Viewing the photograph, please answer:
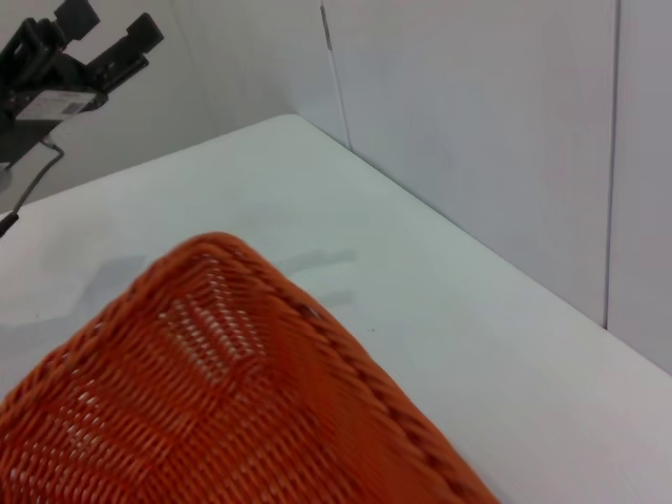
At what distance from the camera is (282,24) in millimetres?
761

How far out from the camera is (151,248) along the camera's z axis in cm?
63.7

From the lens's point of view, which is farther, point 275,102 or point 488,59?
point 275,102

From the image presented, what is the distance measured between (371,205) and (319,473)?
316 mm

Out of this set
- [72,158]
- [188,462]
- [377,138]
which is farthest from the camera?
[72,158]

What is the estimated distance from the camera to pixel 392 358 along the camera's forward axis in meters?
0.440

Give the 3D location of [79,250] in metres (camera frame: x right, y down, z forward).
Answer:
(-0.273, -0.003, 0.663)

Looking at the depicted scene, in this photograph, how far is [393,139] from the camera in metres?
0.607

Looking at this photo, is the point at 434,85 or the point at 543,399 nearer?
the point at 543,399

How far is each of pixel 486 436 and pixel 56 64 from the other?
0.343 meters

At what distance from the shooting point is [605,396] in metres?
0.380

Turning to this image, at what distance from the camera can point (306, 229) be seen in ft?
1.988

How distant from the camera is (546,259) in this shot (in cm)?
45.1

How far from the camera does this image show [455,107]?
0.479m

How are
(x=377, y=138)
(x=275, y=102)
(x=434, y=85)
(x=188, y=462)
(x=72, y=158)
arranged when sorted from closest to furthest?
(x=188, y=462) < (x=434, y=85) < (x=377, y=138) < (x=275, y=102) < (x=72, y=158)

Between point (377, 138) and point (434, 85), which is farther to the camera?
point (377, 138)

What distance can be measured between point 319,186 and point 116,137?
63.4 centimetres

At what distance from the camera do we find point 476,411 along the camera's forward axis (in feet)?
1.275

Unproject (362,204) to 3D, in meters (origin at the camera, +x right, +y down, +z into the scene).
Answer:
(0.019, -0.049, 0.623)

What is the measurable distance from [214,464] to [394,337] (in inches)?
6.12

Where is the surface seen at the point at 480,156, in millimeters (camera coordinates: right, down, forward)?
(103, -72, 476)

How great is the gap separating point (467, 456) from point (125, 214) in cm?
49.3

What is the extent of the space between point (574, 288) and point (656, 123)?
0.487 ft
